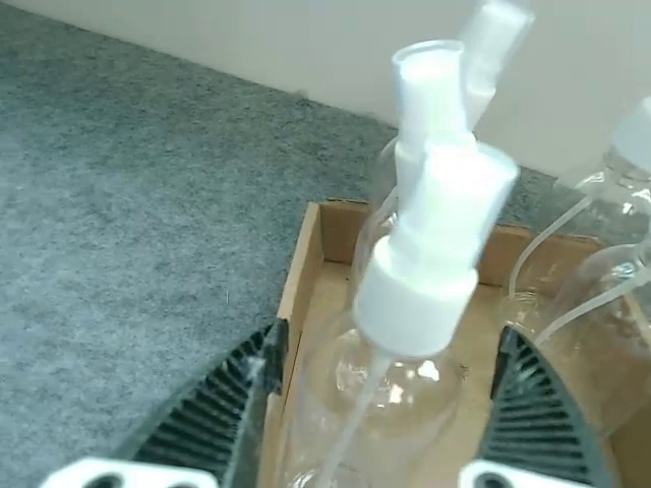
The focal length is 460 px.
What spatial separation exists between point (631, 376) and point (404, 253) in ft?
0.367

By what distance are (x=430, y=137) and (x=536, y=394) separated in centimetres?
6.9

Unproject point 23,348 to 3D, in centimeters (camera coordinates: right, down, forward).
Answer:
(-14.1, 4.7, 20.7)

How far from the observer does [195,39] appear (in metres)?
0.405

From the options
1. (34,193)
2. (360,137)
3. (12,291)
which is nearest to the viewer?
(12,291)

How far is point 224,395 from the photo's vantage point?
0.091m

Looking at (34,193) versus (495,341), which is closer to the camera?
(495,341)

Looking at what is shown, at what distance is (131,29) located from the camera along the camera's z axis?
429mm

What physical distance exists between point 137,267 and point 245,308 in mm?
64

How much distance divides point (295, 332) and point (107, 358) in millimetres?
86

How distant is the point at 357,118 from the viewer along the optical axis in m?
0.371

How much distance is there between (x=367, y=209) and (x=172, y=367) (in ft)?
0.380

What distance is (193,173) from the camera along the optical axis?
30.5cm

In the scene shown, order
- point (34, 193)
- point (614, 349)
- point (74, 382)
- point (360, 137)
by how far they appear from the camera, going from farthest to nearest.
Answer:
point (360, 137), point (34, 193), point (74, 382), point (614, 349)

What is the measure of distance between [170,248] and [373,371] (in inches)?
7.42

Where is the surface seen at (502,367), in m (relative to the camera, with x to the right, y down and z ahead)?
(0.038, 0.028, 0.106)

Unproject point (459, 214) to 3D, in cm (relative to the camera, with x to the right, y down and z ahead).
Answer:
(2.3, -0.6, 8.6)

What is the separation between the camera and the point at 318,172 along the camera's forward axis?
0.317m

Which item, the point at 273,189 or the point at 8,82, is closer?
the point at 273,189

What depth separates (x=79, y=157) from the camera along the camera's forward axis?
30.7 cm

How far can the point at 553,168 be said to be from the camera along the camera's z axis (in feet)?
1.110

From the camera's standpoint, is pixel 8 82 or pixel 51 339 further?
pixel 8 82

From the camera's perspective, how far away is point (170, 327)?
22.0 centimetres
